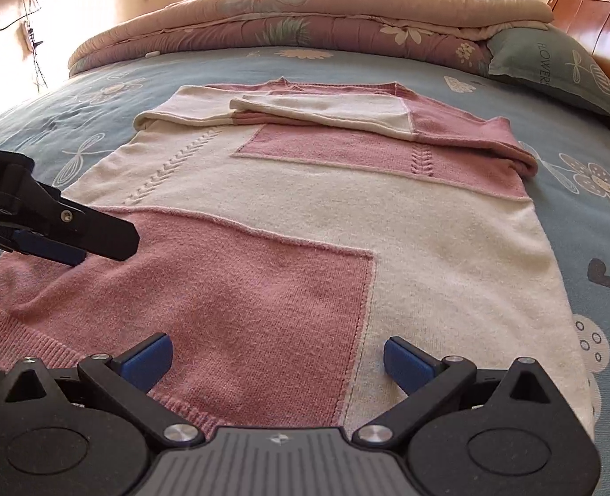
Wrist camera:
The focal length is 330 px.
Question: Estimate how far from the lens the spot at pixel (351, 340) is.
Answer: That's 0.161 metres.

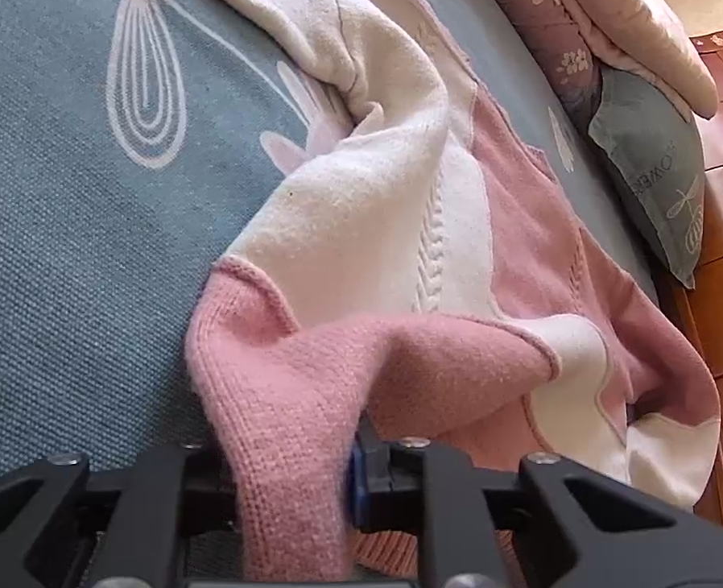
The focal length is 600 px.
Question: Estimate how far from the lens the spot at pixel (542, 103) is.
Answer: That's 0.792 metres.

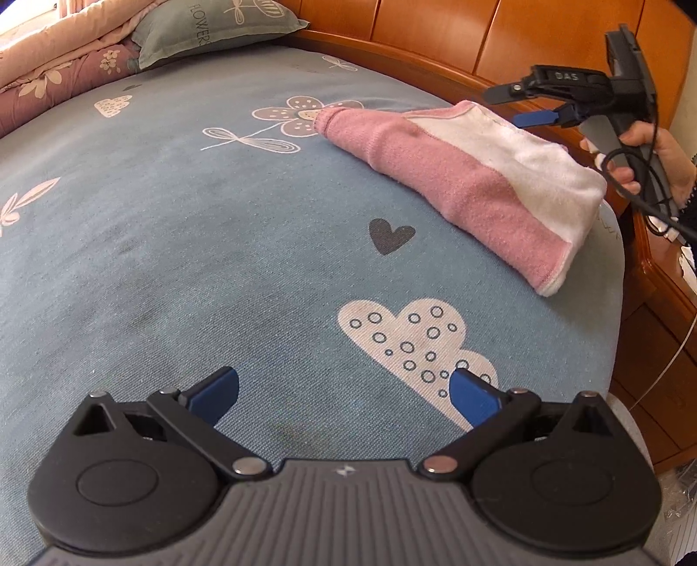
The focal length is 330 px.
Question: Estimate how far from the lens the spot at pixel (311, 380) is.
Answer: That's 0.173 metres.

